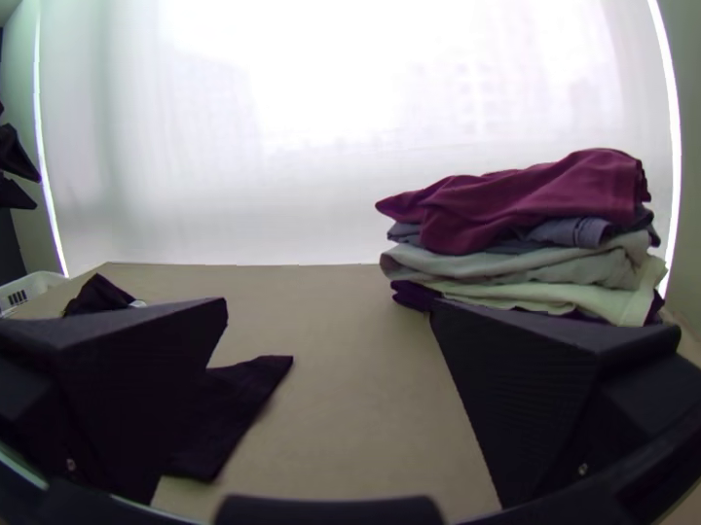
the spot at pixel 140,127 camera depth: 68 cm
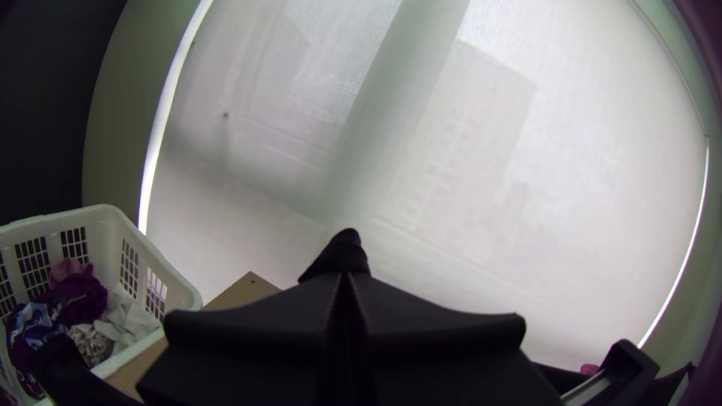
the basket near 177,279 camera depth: 40 cm
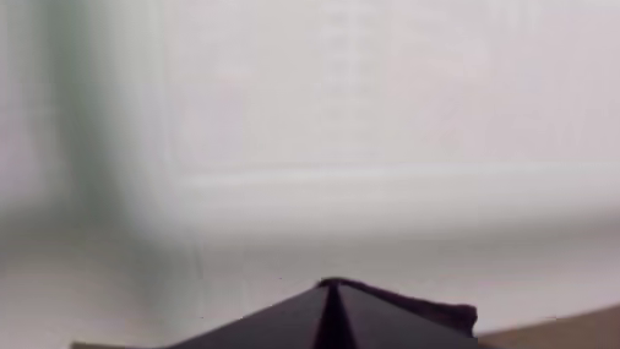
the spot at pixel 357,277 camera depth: 55 cm
